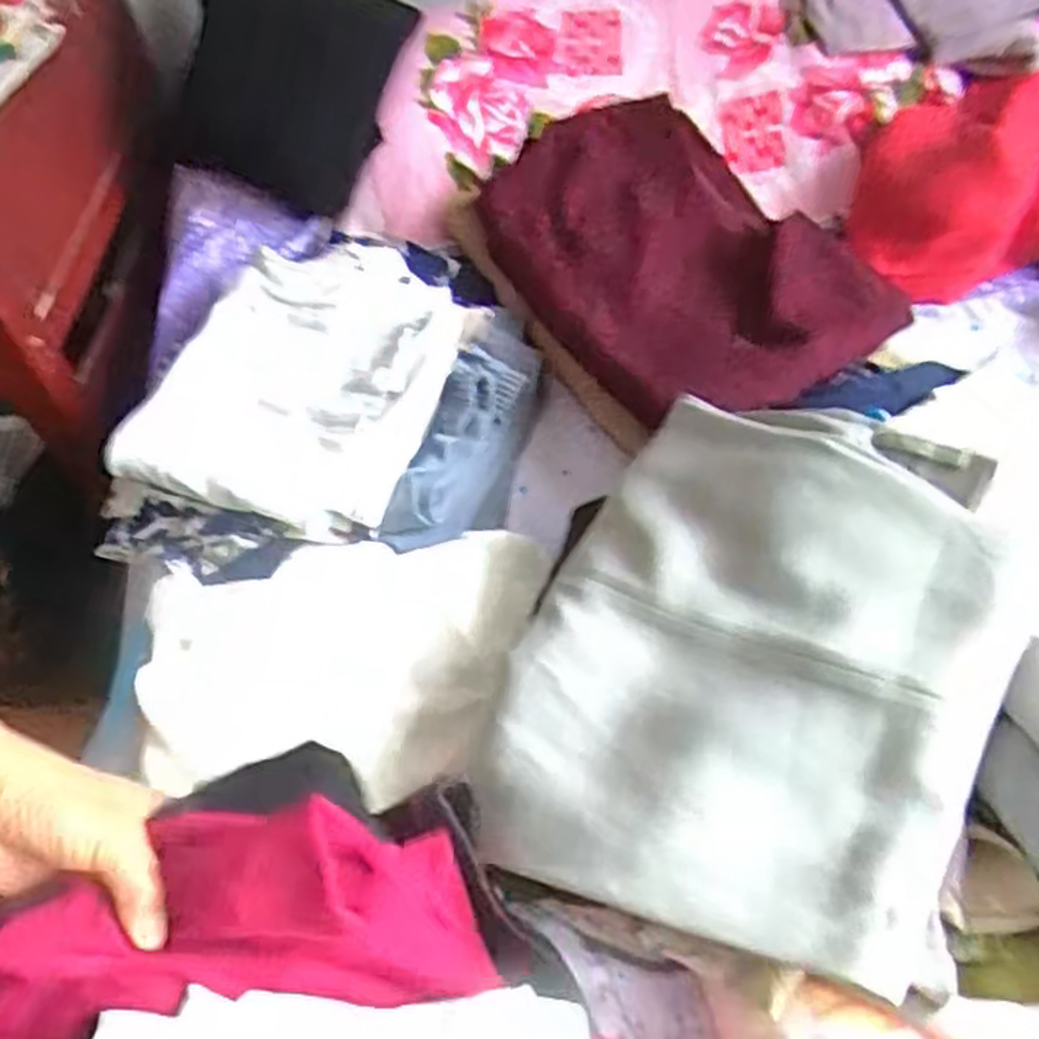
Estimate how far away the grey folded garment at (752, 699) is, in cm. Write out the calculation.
Endpoints: (867, 419), (698, 933)
True size ≈ 30.5 cm
Size in the image = √((867 - 698)² + (933 - 419)²) = 541 px
Focal length ≈ 910 px
Depth = focal length × true size / size in the image = 910 × 30.5 / 541 = 51.3 cm
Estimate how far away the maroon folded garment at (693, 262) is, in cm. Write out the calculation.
Endpoints: (528, 139), (804, 393)
True size ≈ 31.1 cm
Size in the image = √((804 - 528)² + (393 - 139)²) = 375 px
Depth = focal length × true size / size in the image = 910 × 31.1 / 375 = 75.5 cm
